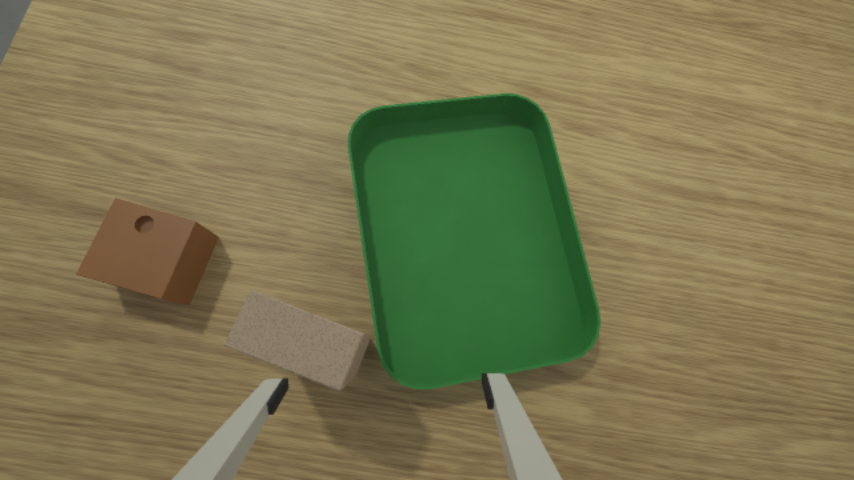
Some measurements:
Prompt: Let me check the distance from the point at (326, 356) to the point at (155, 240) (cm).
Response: 17.7

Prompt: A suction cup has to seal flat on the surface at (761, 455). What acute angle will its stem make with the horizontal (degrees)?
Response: 90

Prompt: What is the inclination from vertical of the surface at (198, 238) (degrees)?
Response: 0

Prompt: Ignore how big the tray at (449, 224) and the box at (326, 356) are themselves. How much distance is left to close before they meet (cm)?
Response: 0.4

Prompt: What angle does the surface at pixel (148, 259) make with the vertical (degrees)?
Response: 90

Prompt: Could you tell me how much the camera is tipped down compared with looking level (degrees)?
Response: 75

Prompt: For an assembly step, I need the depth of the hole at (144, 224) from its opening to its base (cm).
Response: 0.5

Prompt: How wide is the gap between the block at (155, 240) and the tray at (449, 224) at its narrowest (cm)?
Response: 11.5

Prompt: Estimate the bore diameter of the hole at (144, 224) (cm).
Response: 1.3

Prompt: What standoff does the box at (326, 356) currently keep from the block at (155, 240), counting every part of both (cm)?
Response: 8.0

